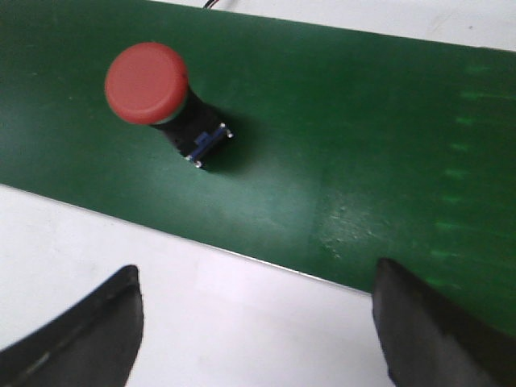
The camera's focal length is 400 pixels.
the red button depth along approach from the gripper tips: 71 mm
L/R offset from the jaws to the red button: 48 mm to the left
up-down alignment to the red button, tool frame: 55 mm up
